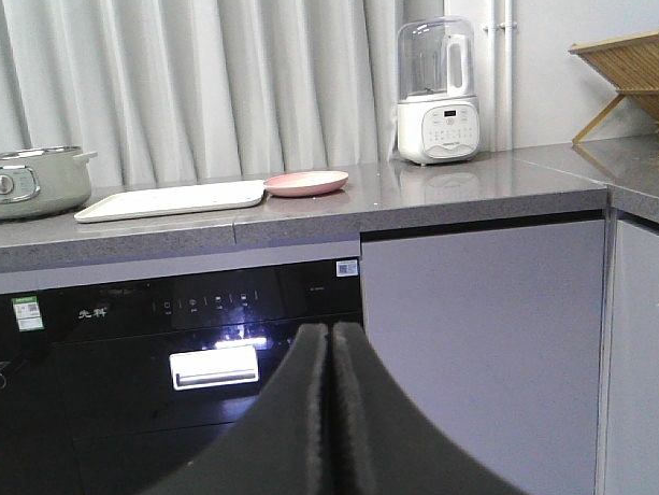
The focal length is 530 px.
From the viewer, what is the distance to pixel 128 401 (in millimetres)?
1054

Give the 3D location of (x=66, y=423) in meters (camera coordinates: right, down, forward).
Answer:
(-0.511, 0.341, 1.058)

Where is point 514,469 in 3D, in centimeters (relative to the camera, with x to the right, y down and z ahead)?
(38.9, 46.7, 114.6)

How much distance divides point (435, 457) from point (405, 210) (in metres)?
0.902

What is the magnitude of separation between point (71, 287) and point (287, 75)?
84.8cm

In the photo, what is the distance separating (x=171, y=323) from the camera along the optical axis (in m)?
1.014

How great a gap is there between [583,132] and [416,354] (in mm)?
912

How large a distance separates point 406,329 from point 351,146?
70.3 centimetres

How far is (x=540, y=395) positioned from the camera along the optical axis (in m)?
1.094

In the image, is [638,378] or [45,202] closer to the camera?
[638,378]

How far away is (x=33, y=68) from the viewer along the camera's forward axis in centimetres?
146.8

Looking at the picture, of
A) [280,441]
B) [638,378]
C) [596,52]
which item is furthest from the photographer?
[596,52]

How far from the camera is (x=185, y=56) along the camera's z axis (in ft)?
4.845

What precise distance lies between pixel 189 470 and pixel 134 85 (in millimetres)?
1587

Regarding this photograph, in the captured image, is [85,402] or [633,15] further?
[633,15]

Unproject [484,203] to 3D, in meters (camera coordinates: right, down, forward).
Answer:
(0.280, -0.079, 0.963)

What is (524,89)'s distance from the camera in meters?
1.528

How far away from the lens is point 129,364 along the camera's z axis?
1.032m

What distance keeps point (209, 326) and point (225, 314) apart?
1.53 inches

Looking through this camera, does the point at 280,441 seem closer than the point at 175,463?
Yes

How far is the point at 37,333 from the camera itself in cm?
100.2

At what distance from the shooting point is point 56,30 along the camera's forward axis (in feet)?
4.760

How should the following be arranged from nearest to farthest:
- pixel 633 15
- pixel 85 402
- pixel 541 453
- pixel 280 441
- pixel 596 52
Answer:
pixel 280 441 → pixel 85 402 → pixel 541 453 → pixel 596 52 → pixel 633 15
